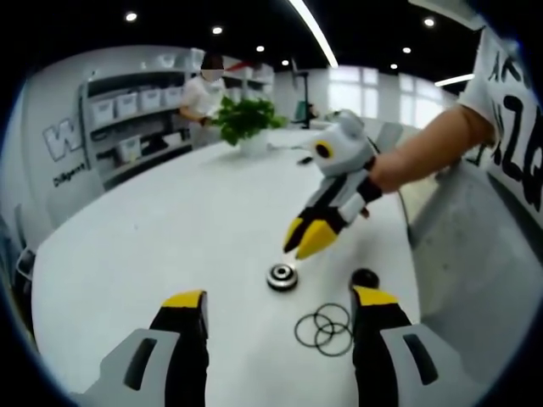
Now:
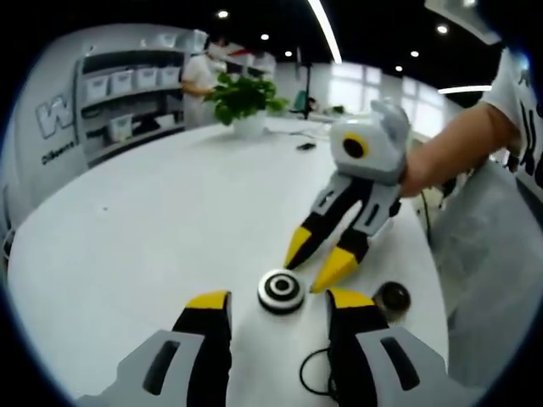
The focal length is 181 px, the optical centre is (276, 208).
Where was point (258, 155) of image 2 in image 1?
[263, 173]
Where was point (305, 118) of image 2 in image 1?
[307, 127]
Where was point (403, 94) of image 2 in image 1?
[401, 91]
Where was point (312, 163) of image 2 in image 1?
[311, 174]
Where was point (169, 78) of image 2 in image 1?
[172, 98]
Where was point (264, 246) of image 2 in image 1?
[270, 247]
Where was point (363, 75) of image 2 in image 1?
[360, 76]
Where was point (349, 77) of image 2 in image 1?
[347, 80]
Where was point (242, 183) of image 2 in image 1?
[251, 200]
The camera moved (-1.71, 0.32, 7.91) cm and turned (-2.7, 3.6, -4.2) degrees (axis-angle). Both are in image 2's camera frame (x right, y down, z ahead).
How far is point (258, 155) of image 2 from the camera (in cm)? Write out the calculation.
Match in image 1: (263, 173)
Lens distortion: small
Without the rotation = (263, 173) rotated by (2.7, -3.6, 4.2) degrees = (254, 163)
Parallax in y = 163 - 155 = 8 px, too small to triangulate
Depth ≈ 52.1 cm
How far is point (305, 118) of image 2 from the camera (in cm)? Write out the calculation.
Match in image 1: (307, 127)
Lens distortion: too large to triangulate
Depth ≈ 191.0 cm
